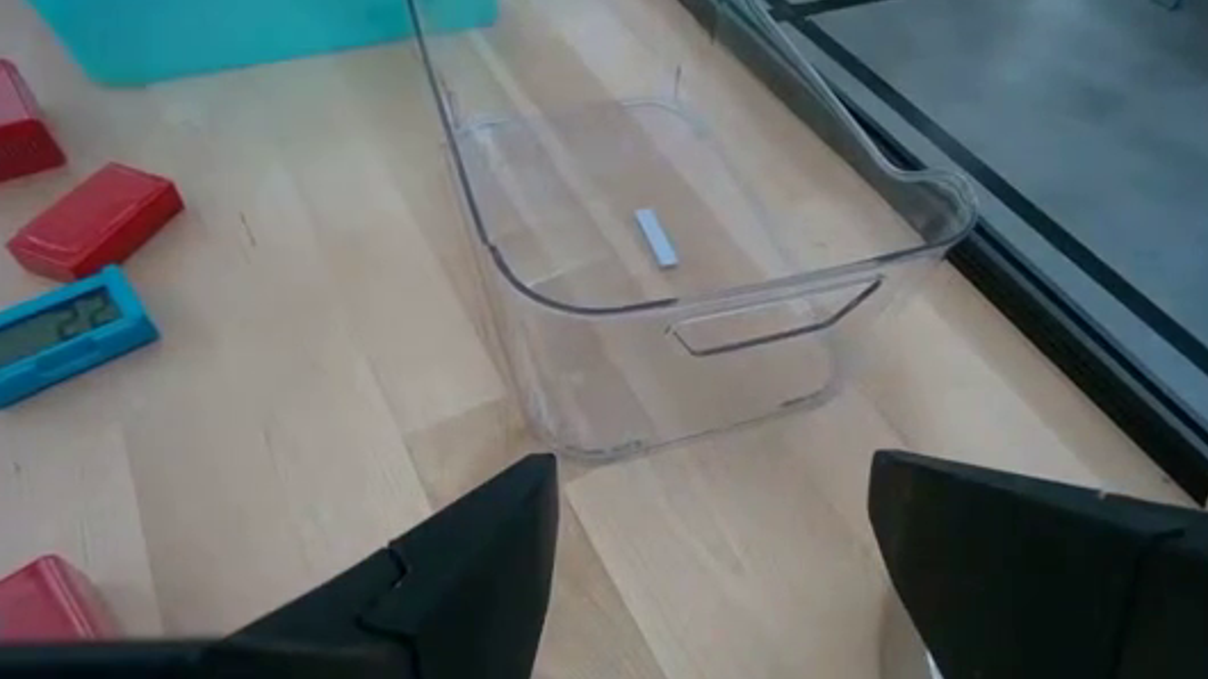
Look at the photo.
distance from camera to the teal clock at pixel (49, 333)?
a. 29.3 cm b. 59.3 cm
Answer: a
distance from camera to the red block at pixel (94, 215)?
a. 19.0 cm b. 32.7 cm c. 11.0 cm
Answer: b
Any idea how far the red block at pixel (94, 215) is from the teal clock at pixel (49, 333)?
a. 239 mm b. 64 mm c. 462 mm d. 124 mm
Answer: b
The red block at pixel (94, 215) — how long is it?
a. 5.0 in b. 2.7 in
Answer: b
